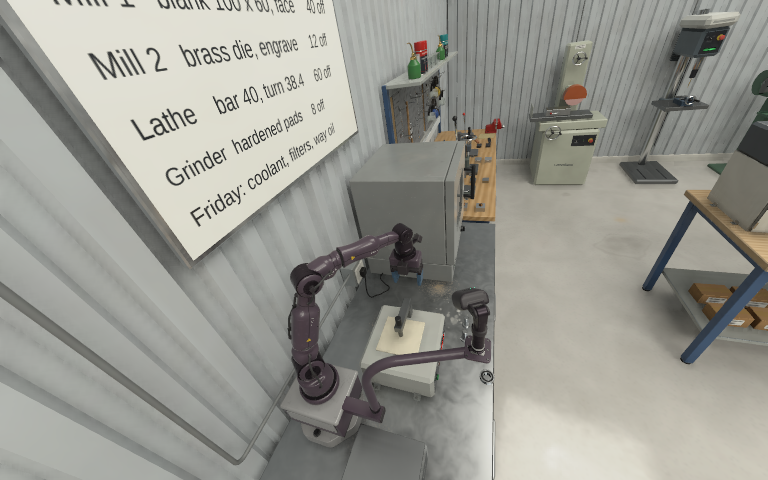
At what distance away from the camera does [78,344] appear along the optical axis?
42.5cm

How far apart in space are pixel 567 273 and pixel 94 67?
3.000m

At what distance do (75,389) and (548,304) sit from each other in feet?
8.527

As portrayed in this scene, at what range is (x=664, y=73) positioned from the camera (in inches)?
130.94

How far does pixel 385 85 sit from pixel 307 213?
1045mm

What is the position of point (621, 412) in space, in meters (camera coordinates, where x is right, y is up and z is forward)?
(1.371, -0.996, 1.601)

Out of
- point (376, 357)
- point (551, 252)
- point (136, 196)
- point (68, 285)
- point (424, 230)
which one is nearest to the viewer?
point (68, 285)

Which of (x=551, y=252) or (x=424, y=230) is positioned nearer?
(x=424, y=230)

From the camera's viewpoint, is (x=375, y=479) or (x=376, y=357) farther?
(x=376, y=357)

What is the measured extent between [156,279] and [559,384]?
2.159 meters

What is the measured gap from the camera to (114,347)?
20.05 inches

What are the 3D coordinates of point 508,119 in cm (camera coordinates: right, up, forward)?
(185.2, 179.2, 412.3)

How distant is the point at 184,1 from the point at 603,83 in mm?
4662

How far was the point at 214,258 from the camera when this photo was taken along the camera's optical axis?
0.689 metres

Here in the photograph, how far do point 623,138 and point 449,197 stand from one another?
424.5cm

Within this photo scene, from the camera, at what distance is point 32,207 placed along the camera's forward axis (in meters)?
0.417

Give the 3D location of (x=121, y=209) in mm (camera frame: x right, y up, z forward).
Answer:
(-490, 57, 517)

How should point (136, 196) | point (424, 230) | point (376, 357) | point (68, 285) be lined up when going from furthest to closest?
point (424, 230) → point (376, 357) → point (136, 196) → point (68, 285)

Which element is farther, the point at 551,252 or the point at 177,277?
the point at 551,252

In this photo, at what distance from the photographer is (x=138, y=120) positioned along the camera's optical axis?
502 millimetres

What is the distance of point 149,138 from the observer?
0.520m

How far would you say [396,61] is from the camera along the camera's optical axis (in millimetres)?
1919

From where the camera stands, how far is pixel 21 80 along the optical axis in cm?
39.9
